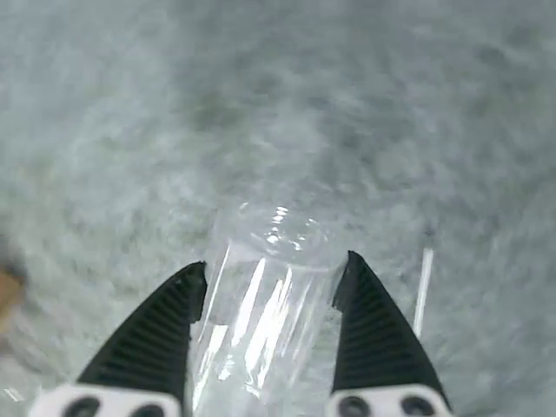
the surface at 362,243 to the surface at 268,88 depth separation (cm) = 2
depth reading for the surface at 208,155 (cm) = 15
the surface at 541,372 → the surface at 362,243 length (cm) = 11
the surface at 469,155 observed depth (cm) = 14
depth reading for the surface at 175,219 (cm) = 16
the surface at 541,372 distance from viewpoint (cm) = 18
